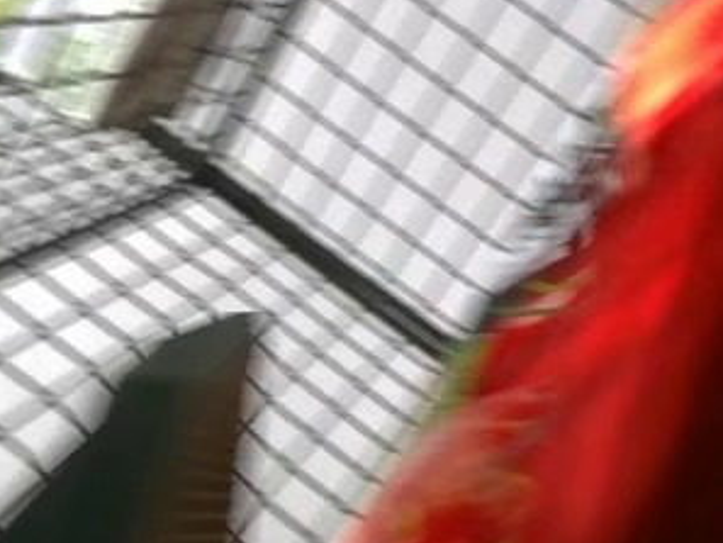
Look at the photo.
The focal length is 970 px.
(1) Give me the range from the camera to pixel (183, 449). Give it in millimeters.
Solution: 76 millimetres
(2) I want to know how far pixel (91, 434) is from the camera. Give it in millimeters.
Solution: 82 millimetres
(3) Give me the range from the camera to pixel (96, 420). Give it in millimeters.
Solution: 85 millimetres
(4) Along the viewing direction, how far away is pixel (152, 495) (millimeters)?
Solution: 72 millimetres
